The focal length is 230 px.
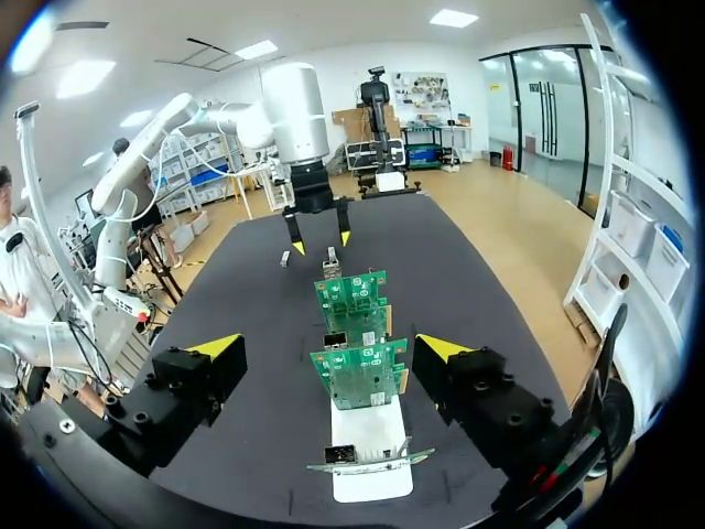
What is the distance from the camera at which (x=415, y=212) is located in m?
0.610

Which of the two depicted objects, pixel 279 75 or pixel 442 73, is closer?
pixel 279 75

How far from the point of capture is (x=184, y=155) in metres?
3.600

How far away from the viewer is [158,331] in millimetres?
953

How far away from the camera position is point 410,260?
44.4cm

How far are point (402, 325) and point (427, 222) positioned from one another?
328 millimetres

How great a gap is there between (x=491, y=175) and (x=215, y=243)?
13.482ft

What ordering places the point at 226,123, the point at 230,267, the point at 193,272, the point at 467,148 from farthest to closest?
the point at 467,148 → the point at 193,272 → the point at 230,267 → the point at 226,123

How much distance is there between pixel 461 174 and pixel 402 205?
3.161m

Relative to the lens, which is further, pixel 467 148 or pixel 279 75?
pixel 467 148

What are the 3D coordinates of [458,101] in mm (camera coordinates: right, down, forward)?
(2242, -2899, 3181)

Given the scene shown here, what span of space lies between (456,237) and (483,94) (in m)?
4.738

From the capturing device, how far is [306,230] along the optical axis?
24.97 inches

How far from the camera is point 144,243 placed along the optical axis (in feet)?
4.013

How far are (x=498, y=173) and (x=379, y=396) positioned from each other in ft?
13.394

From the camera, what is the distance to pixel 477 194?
2.405 meters

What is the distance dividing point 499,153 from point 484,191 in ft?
5.701

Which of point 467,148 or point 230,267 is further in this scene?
point 467,148

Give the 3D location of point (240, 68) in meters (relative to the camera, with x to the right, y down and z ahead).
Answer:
(-1.764, -3.416, 2.887)

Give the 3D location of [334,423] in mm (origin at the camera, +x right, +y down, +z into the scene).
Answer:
(-4, 185, 210)

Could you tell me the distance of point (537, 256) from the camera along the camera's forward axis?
4.396ft

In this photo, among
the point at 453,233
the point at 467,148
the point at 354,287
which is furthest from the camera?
the point at 467,148

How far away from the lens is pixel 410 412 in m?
0.212
